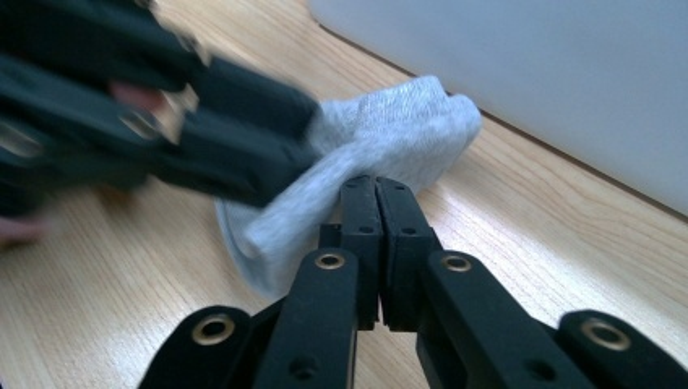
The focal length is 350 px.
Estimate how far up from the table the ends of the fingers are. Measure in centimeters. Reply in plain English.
The tips are 3.0cm up.
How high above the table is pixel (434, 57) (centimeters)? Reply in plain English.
Its height is 1.9cm.
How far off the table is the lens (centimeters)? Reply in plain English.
It's 13.1cm up.
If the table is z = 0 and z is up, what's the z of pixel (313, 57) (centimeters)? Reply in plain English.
Its height is 0.0cm.
